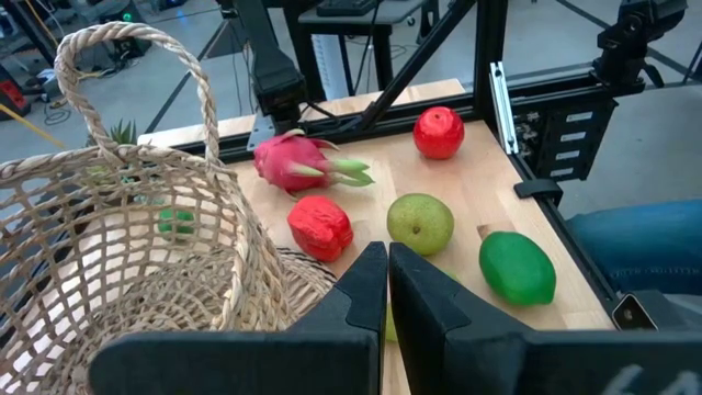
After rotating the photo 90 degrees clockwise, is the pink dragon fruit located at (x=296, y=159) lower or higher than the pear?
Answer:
higher
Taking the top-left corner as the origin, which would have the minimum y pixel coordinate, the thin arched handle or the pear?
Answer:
the thin arched handle
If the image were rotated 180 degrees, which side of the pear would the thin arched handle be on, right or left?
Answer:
right
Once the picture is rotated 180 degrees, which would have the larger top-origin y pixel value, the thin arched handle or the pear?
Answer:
the thin arched handle
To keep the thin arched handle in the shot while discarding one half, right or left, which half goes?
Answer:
right
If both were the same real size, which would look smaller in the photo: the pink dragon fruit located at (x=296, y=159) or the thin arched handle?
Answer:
the pink dragon fruit
